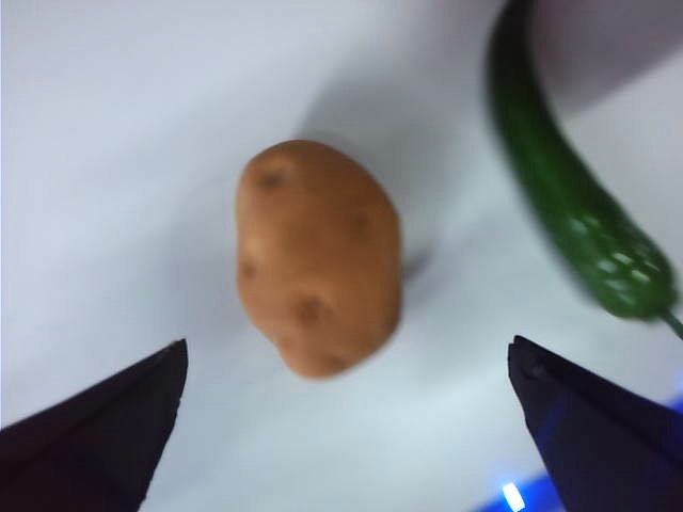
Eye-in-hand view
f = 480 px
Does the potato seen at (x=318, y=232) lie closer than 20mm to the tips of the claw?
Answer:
no
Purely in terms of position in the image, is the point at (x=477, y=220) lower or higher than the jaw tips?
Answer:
higher
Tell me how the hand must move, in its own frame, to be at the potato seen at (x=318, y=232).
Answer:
left 10mm, up 24mm, forward 35mm
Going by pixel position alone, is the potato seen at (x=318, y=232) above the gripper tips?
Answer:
yes
